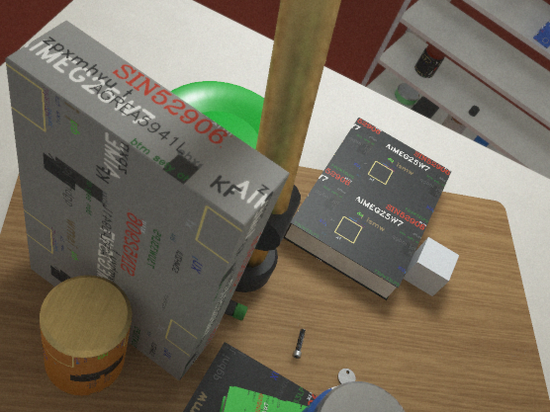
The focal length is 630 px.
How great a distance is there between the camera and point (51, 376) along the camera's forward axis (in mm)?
572

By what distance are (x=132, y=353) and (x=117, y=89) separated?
30.7cm

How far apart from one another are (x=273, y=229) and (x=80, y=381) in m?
0.218

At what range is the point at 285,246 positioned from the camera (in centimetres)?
74.1

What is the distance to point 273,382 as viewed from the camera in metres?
0.617

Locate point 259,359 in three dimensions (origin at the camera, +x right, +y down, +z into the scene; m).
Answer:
(-0.016, 0.160, 0.656)

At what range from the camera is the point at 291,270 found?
0.725 m

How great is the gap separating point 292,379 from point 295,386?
0.032 meters

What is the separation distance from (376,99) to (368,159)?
15.8 centimetres

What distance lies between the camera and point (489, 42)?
2020mm

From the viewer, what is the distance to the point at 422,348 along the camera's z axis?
71.3 cm

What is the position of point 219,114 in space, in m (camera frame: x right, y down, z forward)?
(-0.073, -0.120, 0.823)

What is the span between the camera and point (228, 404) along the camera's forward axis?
0.563m

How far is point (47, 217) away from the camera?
538 millimetres
